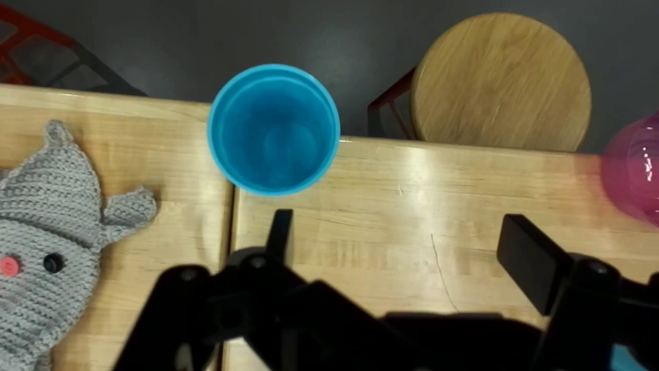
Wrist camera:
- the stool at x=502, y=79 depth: 27 in.
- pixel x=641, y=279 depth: 14 in.
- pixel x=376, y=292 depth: 14 in.
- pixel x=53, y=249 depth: 13 in.
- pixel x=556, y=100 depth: 27 in.
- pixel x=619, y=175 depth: 13 in.
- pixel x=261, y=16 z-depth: 55 in.
